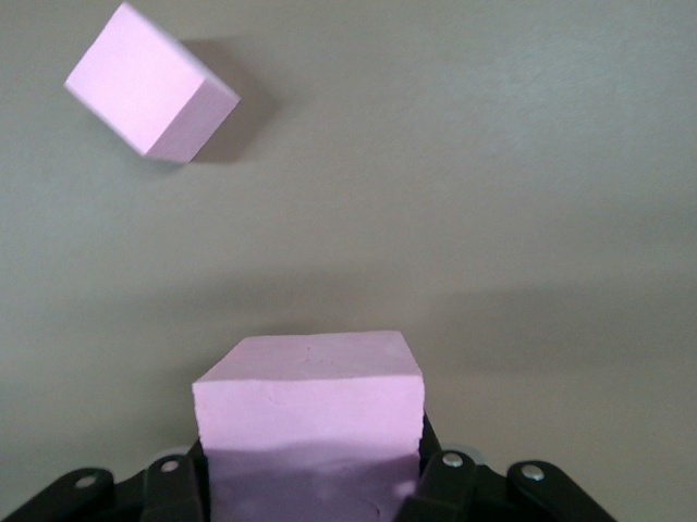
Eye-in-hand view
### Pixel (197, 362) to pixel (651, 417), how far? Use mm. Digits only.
347

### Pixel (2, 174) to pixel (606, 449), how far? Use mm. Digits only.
506

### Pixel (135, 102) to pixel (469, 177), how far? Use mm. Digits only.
215

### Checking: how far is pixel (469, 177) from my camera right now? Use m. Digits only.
0.291

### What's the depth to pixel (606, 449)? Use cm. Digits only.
31.6

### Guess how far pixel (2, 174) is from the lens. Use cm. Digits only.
32.0

